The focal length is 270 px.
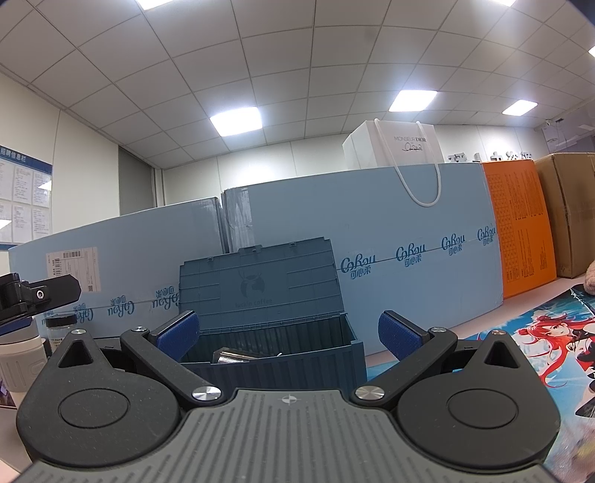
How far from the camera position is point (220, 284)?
33.9 centimetres

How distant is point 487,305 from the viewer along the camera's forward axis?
0.396 m

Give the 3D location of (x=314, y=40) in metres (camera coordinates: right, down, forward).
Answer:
(0.230, -1.762, 1.883)

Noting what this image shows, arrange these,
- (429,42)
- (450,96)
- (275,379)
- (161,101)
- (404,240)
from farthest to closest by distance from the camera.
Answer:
(450,96) → (161,101) → (429,42) → (404,240) → (275,379)

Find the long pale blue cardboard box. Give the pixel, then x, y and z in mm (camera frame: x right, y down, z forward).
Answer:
(409, 238), at (182, -13, 387)

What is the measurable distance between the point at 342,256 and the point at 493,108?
4.812 meters

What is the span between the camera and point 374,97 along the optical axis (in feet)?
9.808

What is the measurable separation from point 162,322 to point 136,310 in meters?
0.048

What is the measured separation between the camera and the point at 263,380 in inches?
7.99

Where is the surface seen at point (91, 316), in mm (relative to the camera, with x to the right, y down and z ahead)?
(-324, 114, 367)

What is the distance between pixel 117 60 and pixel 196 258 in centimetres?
226.2

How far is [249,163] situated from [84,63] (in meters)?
2.950

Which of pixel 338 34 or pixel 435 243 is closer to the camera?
pixel 435 243

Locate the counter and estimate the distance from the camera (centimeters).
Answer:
(472,323), 37.6 centimeters

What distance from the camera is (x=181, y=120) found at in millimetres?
2841

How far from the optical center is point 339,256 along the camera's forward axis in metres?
0.378

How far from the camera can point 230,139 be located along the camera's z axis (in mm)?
3680

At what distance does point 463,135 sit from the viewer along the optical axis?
387.2cm

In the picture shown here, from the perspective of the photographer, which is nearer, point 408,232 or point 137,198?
point 408,232
